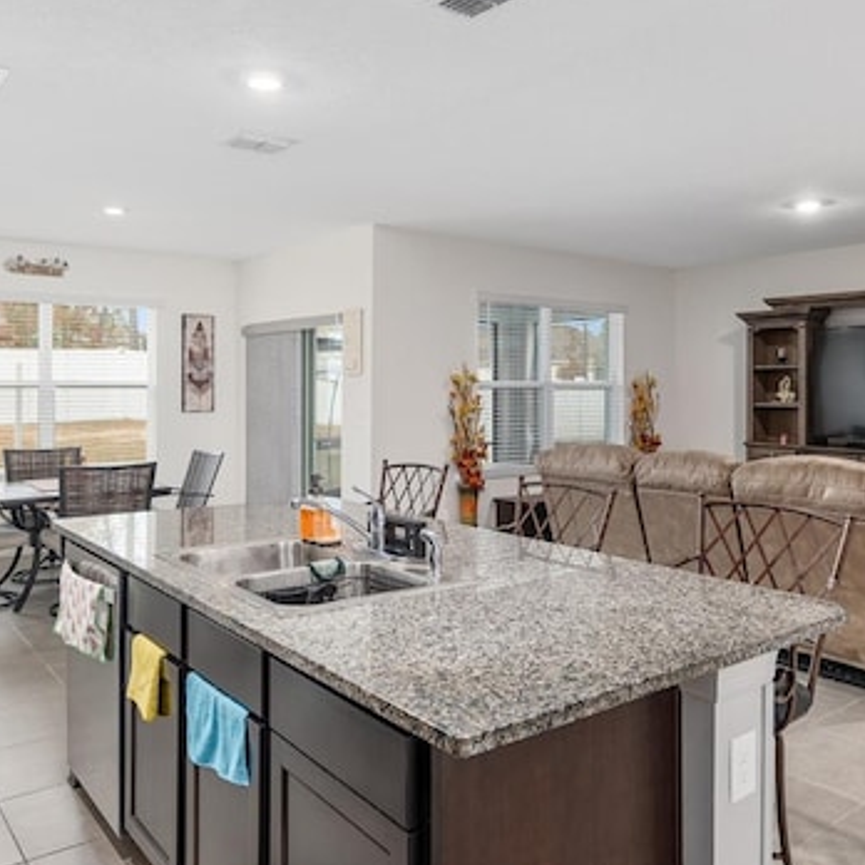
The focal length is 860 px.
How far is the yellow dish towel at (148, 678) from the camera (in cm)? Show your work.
Edges: (147, 637), (144, 721)
Actual size ≈ 22.3 cm
Size in the image = √((147 − 144)² + (721 − 637)²) = 84 px
Depth = focal length × actual size ÷ size in the image = 860 × 22.3 ÷ 84 = 228.3 cm
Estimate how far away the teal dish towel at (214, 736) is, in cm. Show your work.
Edges: (189, 673), (248, 785)
Actual size ≈ 29.1 cm
Size in the image = √((248 − 189)² + (785 − 673)²) = 127 px
Depth = focal length × actual size ÷ size in the image = 860 × 29.1 ÷ 127 = 197.1 cm
